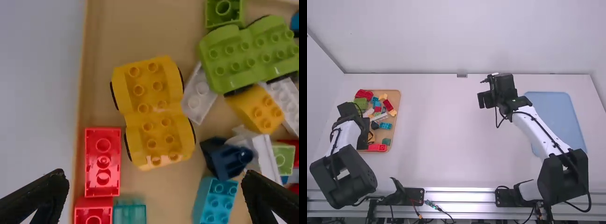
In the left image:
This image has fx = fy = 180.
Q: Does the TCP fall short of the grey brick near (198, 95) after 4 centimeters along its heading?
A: Yes
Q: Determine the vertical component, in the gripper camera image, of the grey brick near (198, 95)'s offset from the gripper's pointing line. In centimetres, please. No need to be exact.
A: Up 1 centimeter
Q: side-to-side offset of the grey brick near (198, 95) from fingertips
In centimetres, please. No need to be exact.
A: Right 4 centimeters
